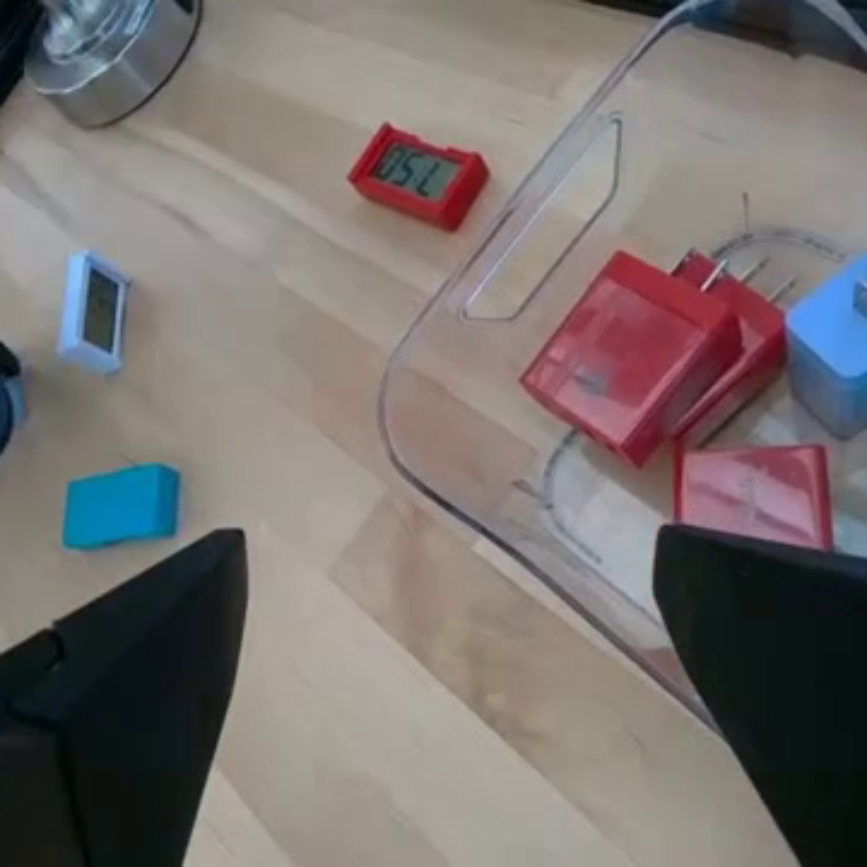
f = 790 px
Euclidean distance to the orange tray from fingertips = not in view
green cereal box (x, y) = no green cereal box in this image
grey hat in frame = no
teal block visible = yes
